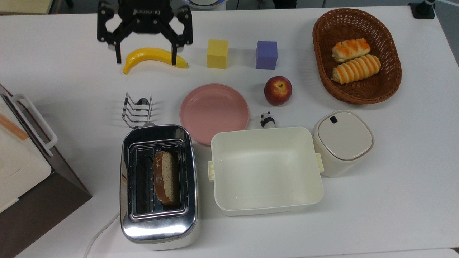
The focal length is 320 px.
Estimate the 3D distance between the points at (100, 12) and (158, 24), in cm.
8.5
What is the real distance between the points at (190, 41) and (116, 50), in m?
0.124
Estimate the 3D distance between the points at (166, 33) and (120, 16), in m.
0.073
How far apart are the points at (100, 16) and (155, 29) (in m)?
0.082
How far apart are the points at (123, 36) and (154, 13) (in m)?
0.062
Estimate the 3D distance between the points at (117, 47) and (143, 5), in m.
0.102
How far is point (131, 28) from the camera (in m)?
0.498
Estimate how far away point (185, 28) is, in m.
0.524
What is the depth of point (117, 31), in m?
0.523
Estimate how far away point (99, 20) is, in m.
0.484
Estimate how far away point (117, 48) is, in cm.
52.5
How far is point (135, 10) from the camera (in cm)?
48.5
